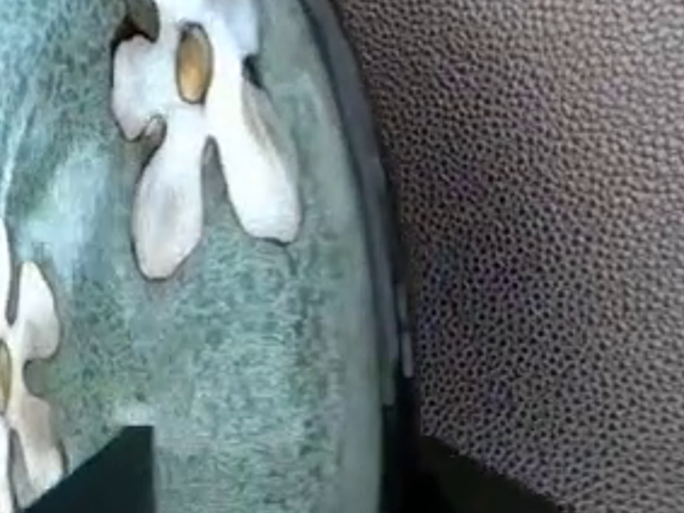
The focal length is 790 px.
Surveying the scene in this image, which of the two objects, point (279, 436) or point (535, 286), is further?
point (535, 286)

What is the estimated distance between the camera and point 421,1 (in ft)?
0.51

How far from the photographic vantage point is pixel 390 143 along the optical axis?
6.24 inches

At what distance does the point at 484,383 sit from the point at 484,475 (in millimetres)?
56

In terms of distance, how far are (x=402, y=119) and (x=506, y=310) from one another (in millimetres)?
42

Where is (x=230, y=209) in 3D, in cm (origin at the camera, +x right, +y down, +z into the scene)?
(-1.8, -0.7, 12.3)

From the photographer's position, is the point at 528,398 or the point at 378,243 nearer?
the point at 378,243

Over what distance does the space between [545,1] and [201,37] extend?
5.7cm

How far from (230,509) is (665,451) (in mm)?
68

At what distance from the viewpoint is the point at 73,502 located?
74 millimetres

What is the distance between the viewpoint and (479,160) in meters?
0.15

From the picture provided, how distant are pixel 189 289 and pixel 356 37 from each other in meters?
0.06

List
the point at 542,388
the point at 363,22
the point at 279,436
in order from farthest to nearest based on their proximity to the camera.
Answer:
the point at 363,22 > the point at 542,388 > the point at 279,436

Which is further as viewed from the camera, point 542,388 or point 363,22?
point 363,22

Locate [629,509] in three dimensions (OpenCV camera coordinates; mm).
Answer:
(45, 40, 130)

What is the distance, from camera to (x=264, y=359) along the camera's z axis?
0.12 metres

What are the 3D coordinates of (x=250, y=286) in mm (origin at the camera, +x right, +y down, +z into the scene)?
(-14, 5, 122)

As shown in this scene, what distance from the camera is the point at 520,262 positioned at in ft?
0.47

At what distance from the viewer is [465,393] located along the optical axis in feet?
0.48

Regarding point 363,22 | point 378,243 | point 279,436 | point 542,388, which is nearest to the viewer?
point 378,243

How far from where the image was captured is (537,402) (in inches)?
5.48

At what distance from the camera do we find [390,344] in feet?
0.30
